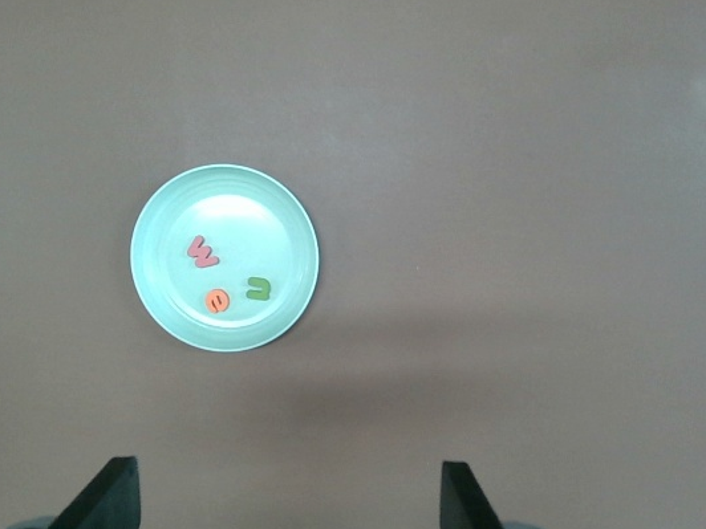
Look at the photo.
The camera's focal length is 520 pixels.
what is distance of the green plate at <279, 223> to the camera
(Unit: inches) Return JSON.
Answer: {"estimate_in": 21.7}
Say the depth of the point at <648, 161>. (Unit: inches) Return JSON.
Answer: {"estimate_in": 22.3}
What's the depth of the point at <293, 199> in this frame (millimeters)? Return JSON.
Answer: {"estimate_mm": 528}
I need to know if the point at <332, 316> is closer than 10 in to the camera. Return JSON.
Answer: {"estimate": false}
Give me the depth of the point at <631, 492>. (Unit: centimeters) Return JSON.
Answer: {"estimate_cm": 59.2}
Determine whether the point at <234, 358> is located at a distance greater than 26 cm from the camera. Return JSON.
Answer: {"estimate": true}
